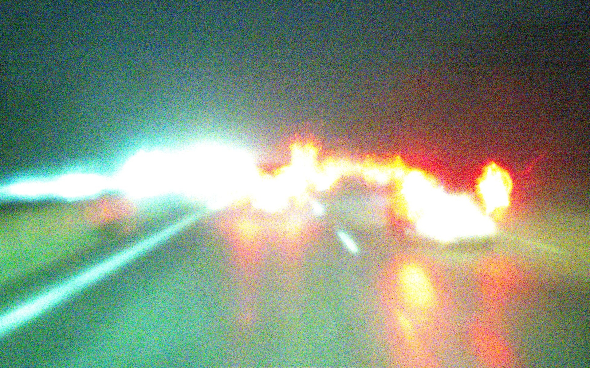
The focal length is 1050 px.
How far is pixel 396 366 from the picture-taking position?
7.92m

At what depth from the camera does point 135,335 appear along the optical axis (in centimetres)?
943

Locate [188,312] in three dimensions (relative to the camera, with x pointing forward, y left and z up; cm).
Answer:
(1080, 107, -135)

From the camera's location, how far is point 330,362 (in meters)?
8.25

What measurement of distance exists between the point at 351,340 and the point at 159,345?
176 cm

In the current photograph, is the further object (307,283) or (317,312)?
(307,283)

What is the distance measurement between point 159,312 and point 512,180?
9.06 meters

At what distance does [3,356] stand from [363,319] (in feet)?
12.0

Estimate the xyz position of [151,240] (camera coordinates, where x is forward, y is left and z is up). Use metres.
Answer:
(20.69, 2.77, -1.17)

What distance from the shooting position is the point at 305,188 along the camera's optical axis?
29.2 metres

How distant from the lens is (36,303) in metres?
11.2

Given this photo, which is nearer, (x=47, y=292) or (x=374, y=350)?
(x=374, y=350)

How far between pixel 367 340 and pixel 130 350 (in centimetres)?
212

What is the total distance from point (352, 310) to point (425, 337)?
187cm

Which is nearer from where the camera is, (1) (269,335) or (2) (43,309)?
(1) (269,335)

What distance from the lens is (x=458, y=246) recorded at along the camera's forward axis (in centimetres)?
1810

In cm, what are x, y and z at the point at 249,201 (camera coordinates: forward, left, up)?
(2918, 121, -60)

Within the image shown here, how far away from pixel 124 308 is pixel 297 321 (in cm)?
198

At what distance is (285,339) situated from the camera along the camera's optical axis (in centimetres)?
942

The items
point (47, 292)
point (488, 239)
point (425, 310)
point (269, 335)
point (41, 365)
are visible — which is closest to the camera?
point (41, 365)

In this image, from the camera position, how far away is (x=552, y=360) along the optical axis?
27.8 feet

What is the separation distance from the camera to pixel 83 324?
985 centimetres

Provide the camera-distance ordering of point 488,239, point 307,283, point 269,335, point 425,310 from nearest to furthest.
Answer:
point 269,335, point 425,310, point 307,283, point 488,239
